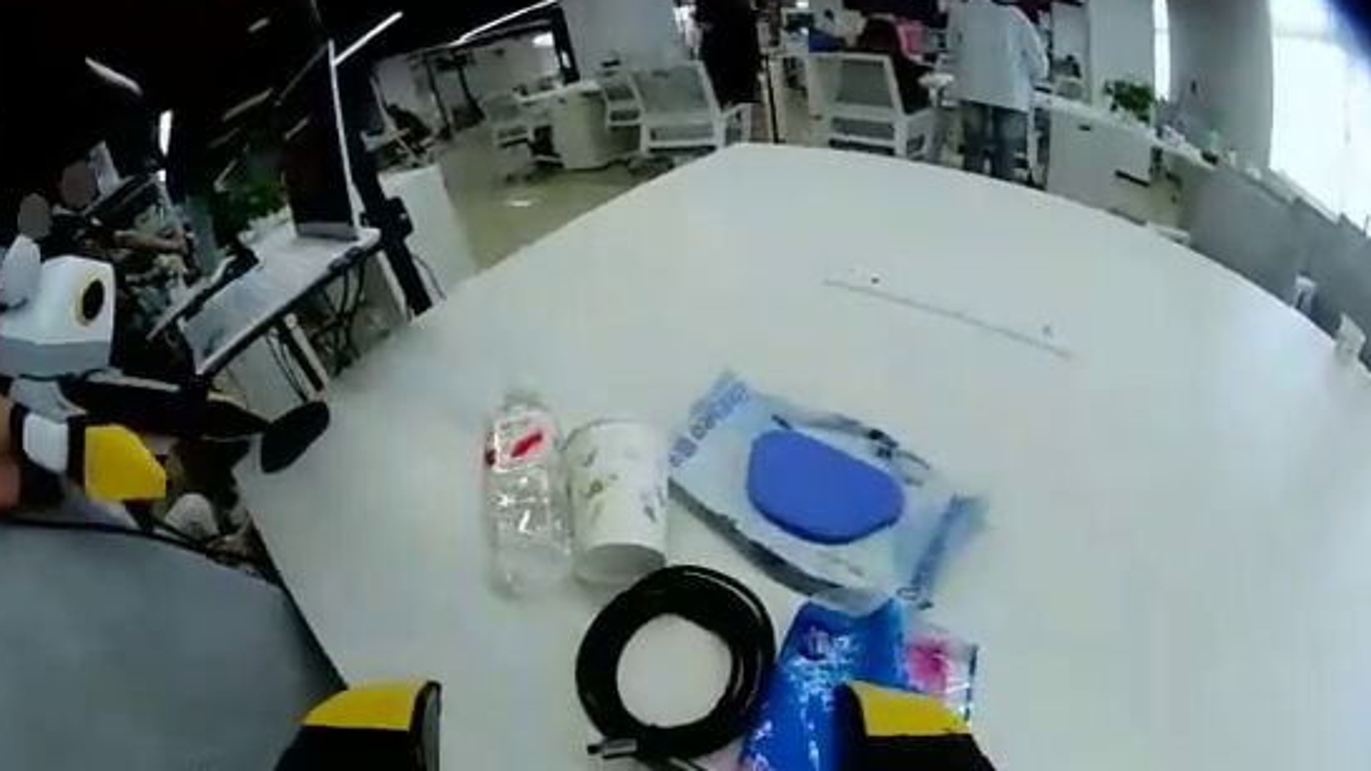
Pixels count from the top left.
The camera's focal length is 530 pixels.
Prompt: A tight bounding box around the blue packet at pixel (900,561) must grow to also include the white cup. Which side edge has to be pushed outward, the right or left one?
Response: left

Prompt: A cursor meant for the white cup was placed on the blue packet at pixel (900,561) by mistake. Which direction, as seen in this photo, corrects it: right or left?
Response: left

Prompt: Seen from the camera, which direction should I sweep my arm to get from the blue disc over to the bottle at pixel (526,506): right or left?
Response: left

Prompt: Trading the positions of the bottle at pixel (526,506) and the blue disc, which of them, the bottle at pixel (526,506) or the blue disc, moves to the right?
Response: the bottle

